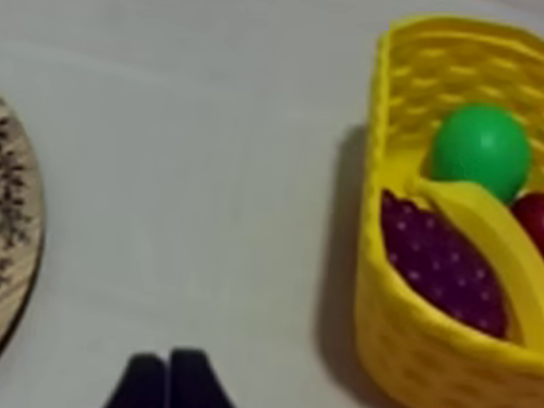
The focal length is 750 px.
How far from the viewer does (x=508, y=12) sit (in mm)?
618

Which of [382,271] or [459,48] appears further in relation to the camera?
[459,48]

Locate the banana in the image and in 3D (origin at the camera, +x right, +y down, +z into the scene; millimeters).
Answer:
[504,265], at (128, 34, 393)

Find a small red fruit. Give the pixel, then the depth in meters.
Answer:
[543,222], 0.416 meters

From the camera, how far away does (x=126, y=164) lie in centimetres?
43.2

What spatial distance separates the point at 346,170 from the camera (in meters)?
0.461

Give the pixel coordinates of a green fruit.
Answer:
[481,149]

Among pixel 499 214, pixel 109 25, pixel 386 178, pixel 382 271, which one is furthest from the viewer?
pixel 109 25

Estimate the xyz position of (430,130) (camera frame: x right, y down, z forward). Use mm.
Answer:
(100, -46, 461)

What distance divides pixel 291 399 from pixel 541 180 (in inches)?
8.97

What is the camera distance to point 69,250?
0.388 metres

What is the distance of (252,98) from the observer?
0.484 m

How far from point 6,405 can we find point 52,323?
0.166 feet

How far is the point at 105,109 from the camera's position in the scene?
0.454m

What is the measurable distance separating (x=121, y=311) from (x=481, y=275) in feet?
0.613

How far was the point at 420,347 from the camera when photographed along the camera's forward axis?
0.308 metres

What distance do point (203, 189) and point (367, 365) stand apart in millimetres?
142

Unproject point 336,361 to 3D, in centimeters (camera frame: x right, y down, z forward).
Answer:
(3.4, 8.1, 37.9)

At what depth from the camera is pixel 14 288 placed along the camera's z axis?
355mm

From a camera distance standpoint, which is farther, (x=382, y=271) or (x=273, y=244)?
(x=273, y=244)
